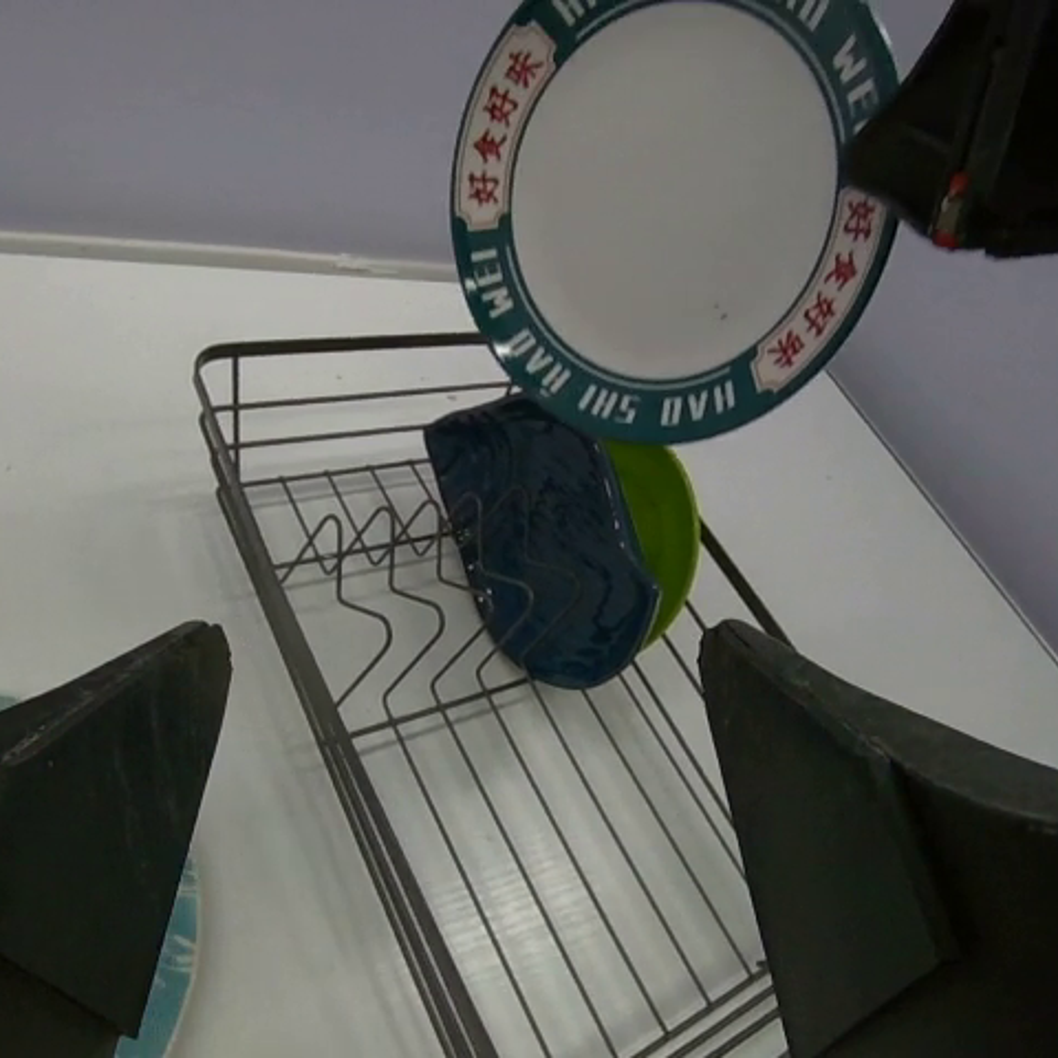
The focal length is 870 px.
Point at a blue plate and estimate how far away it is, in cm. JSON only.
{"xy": [547, 545], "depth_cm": 46.9}
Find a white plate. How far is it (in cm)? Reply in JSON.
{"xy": [671, 258], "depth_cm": 36.1}
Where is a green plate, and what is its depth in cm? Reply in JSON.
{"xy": [655, 483], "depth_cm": 47.9}
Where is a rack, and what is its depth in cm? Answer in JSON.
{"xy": [547, 843], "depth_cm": 44.9}
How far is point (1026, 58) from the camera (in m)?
0.197
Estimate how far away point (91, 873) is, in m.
0.101
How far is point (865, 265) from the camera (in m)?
0.308
